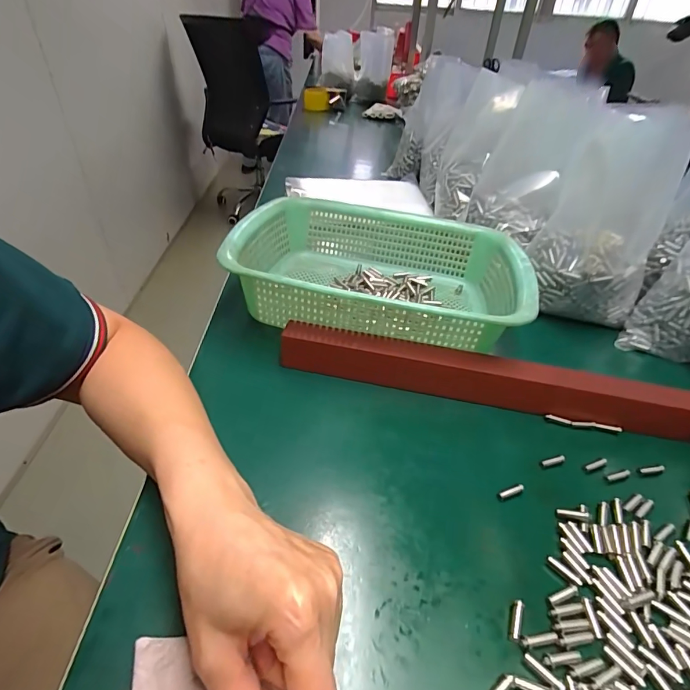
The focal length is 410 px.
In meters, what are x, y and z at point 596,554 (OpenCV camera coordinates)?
(0.163, 0.136, 0.266)

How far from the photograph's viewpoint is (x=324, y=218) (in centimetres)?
52.6

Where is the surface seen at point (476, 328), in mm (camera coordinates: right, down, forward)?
(114, -14, 357)

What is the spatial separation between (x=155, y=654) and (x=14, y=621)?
19.9cm

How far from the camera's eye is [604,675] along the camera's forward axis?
0.214 metres

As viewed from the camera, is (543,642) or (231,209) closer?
(543,642)

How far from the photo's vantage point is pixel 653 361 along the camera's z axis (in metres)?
0.453

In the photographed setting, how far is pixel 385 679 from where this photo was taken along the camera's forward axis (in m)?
0.209

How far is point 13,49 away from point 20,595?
134.0 centimetres

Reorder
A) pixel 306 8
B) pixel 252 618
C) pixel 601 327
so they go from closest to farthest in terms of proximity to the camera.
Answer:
pixel 252 618
pixel 601 327
pixel 306 8

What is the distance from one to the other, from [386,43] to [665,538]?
4.691 feet

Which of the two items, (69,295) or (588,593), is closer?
(588,593)

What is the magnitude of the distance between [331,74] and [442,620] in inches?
67.33

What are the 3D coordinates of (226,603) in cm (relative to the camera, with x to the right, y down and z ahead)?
(-5.1, 11.2, 17.7)

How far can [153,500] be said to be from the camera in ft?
0.864

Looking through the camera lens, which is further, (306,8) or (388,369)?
(306,8)

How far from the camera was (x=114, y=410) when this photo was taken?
0.272 meters

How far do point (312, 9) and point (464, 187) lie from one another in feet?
6.838

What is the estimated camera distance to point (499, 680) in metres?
0.209

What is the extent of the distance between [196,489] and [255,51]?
2.062 meters

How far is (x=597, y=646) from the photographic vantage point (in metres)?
0.225

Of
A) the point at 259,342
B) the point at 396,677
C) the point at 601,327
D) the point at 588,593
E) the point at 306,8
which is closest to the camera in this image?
the point at 396,677

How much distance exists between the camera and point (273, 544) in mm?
198
